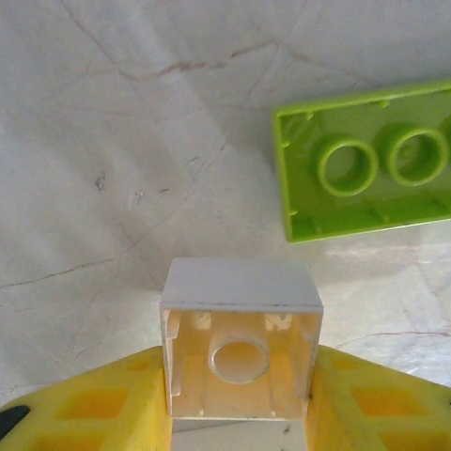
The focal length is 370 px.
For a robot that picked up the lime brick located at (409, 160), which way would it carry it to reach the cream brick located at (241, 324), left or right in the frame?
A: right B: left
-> B
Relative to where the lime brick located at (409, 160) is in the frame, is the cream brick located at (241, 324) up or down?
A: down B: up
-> A
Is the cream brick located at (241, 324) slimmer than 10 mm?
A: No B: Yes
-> A
